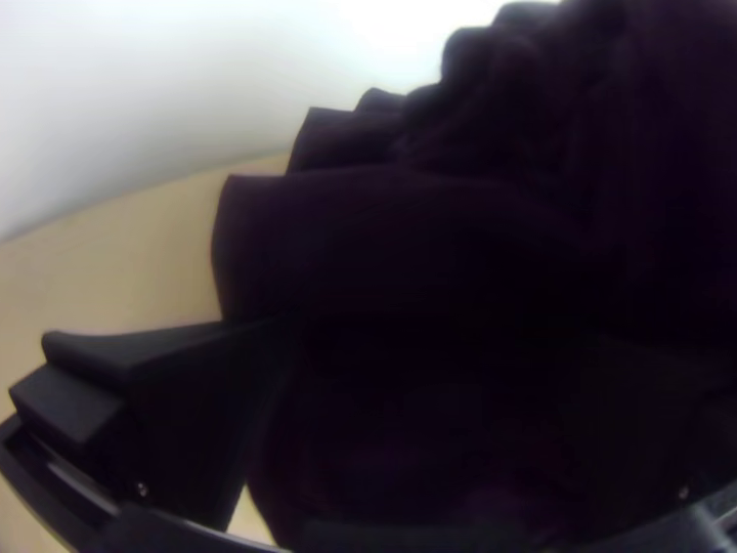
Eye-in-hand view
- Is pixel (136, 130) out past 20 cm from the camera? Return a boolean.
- true
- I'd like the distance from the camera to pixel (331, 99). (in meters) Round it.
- Looks like 0.28 m.
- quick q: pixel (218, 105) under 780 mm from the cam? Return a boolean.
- true
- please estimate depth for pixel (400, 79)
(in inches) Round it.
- About 16 in from the camera.
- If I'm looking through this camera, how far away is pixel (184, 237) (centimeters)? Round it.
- Roughly 25 cm.
